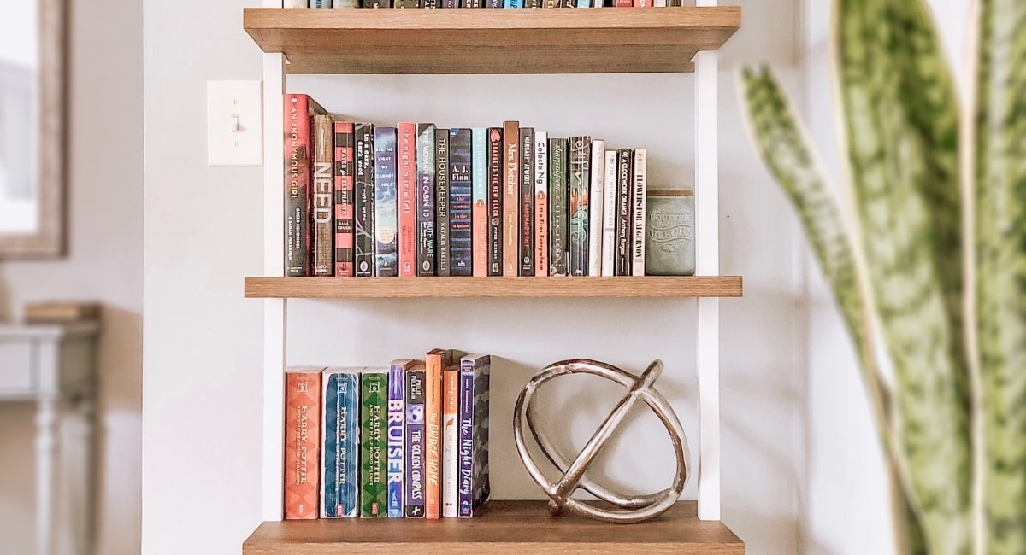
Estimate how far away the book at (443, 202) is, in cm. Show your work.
Opposite edges: (441, 128), (442, 276)
Real size ~ 18.8 cm
Size in the image = sqrt((442 - 441)**2 + (276 - 128)**2) = 148 px
Focal length ~ 820 px
Distance from the camera = focal length * real size / size in the image = 820 * 18.8 / 148 = 104.2 cm
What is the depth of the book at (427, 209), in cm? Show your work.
Opposite edges: (426, 123), (426, 276)
Real size ~ 19.4 cm
Size in the image = 276 - 123 = 153 px
Distance from the camera = focal length * real size / size in the image = 820 * 19.4 / 153 = 104.0 cm
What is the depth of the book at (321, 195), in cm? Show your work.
Opposite edges: (321, 115), (321, 276)
Real size ~ 20.4 cm
Size in the image = 276 - 115 = 161 px
Distance from the camera = focal length * real size / size in the image = 820 * 20.4 / 161 = 103.9 cm
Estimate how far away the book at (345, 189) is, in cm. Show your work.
Opposite edges: (344, 121), (343, 276)
Real size ~ 19.7 cm
Size in the image = sqrt((344 - 343)**2 + (276 - 121)**2) = 155 px
Distance from the camera = focal length * real size / size in the image = 820 * 19.7 / 155 = 104.2 cm
